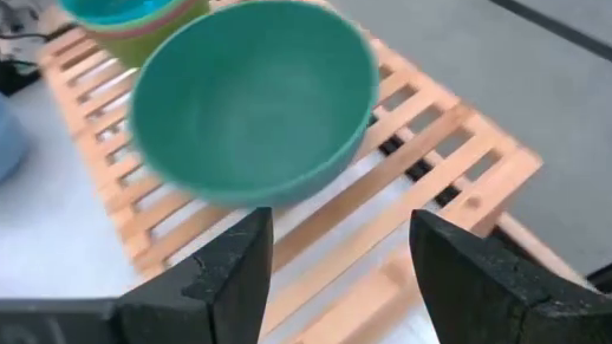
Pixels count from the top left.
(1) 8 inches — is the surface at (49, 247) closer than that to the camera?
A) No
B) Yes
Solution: A
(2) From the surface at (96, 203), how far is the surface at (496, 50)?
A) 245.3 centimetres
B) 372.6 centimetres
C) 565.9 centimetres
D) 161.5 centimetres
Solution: D
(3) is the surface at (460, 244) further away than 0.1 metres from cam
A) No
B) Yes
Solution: A
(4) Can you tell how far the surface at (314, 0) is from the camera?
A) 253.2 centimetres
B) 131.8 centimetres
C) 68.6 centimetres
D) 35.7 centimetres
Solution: D
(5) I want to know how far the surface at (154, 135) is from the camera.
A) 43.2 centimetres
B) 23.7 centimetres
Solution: B
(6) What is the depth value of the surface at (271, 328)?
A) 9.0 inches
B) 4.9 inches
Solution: A
